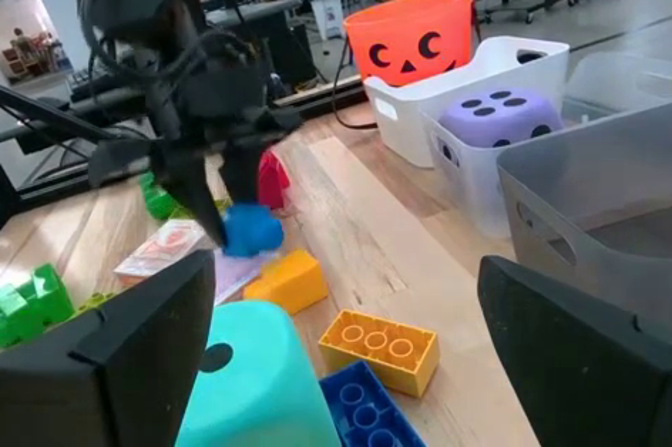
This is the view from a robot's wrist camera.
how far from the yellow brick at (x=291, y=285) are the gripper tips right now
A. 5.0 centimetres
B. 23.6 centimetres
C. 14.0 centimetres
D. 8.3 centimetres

B. 23.6 centimetres

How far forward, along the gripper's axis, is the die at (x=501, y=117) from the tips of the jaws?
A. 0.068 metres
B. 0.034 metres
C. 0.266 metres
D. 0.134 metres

C. 0.266 metres

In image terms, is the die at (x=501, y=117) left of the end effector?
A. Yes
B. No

B. No

